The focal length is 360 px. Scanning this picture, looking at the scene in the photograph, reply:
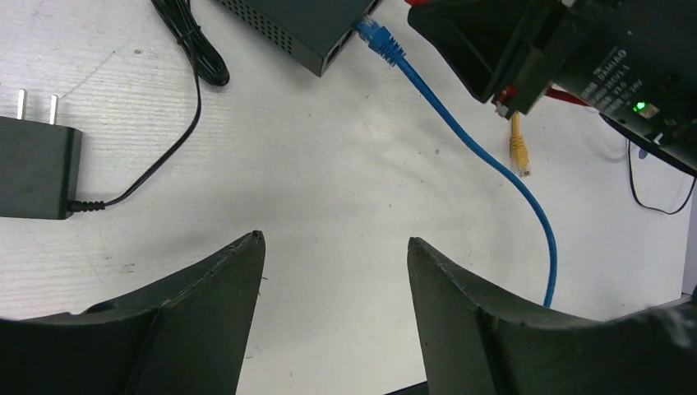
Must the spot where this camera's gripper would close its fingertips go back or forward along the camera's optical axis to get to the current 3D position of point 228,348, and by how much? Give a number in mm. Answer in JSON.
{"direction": "back", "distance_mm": 40}

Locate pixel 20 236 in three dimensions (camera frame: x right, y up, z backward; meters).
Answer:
(-0.179, -0.019, -0.194)

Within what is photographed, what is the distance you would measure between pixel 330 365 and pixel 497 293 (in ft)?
0.790

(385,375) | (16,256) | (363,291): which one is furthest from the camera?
(385,375)

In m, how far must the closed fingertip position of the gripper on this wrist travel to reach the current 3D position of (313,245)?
0.130

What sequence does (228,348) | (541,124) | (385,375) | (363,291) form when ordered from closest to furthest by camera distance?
1. (228,348)
2. (363,291)
3. (385,375)
4. (541,124)

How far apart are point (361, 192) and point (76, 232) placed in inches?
7.58

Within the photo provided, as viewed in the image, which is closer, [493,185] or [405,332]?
[405,332]

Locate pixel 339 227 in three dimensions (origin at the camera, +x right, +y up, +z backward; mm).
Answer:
(-5, -20, -286)

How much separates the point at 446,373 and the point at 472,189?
28.4 centimetres

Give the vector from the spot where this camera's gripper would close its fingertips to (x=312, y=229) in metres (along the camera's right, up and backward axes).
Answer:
(-0.021, -0.004, -0.125)

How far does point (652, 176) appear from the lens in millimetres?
520

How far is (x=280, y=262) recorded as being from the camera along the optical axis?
0.265 m

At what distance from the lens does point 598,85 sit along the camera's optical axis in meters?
0.159

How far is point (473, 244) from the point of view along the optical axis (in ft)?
1.177

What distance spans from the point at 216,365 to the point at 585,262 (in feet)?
1.643

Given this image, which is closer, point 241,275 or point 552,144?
point 241,275

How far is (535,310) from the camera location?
2.88 inches

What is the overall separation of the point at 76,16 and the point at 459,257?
1.126 ft

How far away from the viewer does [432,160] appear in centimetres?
32.5

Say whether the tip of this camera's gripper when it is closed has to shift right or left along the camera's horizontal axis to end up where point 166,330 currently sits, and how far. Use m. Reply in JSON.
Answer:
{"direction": "left", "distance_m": 0.032}

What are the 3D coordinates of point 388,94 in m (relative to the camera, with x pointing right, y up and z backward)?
(0.035, 0.090, -0.296)

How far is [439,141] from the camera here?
32.6 centimetres

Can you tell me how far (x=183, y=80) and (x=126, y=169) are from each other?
2.59 inches

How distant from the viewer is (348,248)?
0.291m

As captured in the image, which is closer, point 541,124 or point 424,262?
point 424,262

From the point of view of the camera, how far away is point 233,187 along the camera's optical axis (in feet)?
0.801
